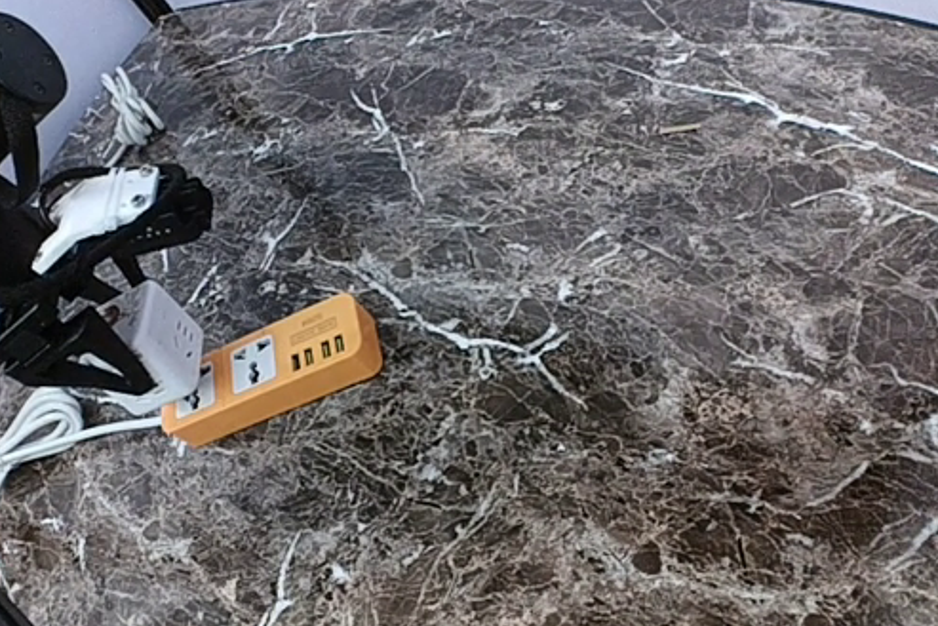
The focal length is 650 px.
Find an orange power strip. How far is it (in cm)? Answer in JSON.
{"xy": [322, 349], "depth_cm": 40.1}
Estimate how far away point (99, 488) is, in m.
0.460
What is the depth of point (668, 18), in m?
0.470
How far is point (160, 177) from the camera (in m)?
0.302
